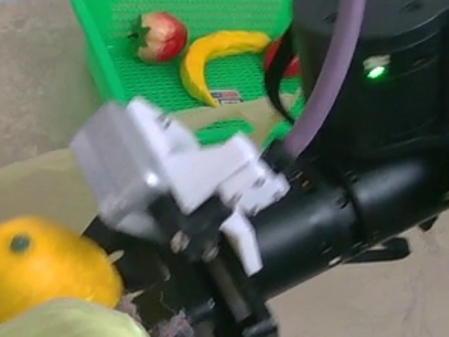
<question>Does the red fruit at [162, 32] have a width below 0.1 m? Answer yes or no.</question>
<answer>Yes</answer>
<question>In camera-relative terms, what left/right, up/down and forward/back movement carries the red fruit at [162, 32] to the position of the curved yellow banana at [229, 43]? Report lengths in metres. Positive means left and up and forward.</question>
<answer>-0.086, -0.002, 0.061</answer>
